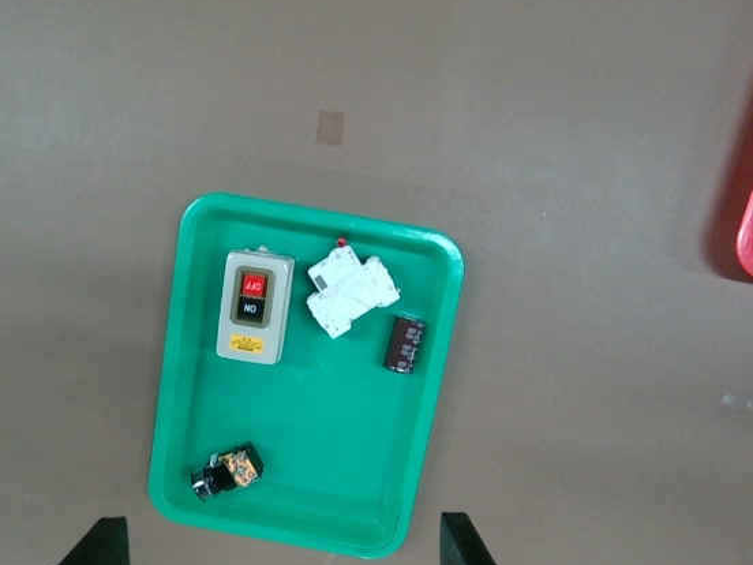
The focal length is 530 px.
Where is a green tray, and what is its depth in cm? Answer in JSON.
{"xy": [338, 425], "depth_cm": 53.5}
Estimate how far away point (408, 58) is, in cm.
47.1
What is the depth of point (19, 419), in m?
0.56
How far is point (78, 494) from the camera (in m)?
0.57
